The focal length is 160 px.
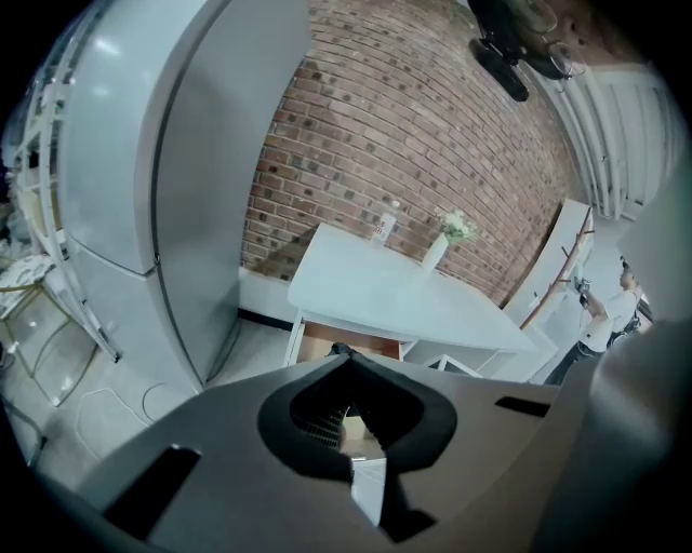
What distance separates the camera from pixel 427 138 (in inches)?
23.20

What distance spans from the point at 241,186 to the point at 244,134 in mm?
191

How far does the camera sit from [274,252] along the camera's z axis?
805 mm

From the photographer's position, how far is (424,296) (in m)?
0.48

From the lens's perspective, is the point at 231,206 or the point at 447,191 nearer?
the point at 231,206

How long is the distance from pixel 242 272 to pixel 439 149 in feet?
3.94

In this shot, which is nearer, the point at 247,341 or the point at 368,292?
the point at 368,292

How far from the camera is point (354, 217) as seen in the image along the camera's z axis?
758 mm

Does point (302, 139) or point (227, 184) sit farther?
point (302, 139)

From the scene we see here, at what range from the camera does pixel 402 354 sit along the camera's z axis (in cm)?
41.5

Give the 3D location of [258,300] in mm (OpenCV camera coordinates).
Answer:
(-522, 164, 901)

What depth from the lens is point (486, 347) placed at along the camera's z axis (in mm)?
368

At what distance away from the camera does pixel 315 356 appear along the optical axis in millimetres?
416

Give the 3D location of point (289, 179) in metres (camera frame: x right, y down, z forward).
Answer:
(-0.254, -0.415, 0.646)

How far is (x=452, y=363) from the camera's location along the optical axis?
0.514 feet

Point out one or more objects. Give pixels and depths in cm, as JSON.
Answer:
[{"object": "brick wall", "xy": [411, 142], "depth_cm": 59.8}, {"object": "small vase", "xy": [435, 254], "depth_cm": 72.0}]

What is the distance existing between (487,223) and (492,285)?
586 millimetres

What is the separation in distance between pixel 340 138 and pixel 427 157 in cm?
41.5
